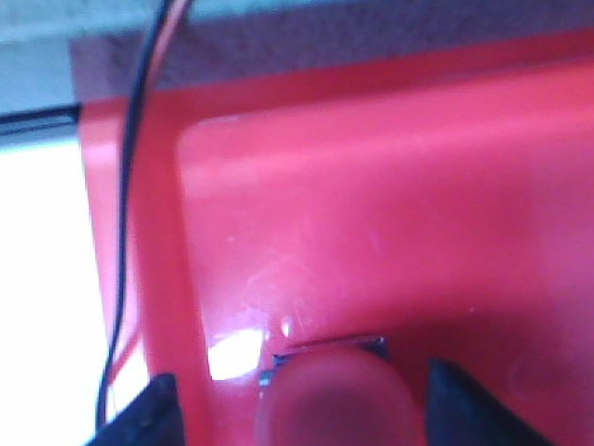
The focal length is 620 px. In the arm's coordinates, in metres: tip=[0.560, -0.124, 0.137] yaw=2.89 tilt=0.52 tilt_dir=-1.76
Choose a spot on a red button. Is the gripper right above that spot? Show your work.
Red button: pixel (334, 419)
Where the gripper would land: (318, 404)
Gap right in the image ≈ 0.004 m
Gap up in the image ≈ -0.003 m
Image right, in the arm's axes = (cos(yaw), sin(yaw)) = (cos(2.89), sin(2.89)) = (-0.969, 0.249)
Image up, in the arm's axes = (-sin(yaw), cos(yaw)) = (-0.249, -0.969)
Move = gap right × image right + gap up × image up = 0.004 × (-0.969, 0.249) + (-0.003) × (-0.249, -0.969) = (-0.003, 0.004) m
Goal = tip + move = (0.560, -0.124) + (-0.003, 0.004) = (0.557, -0.120) m
Length of the move = √((-0.003)² + 0.004²) = 0.005 m
Lined up (within 0.02 m)? 0.005 < 0.02, so yes
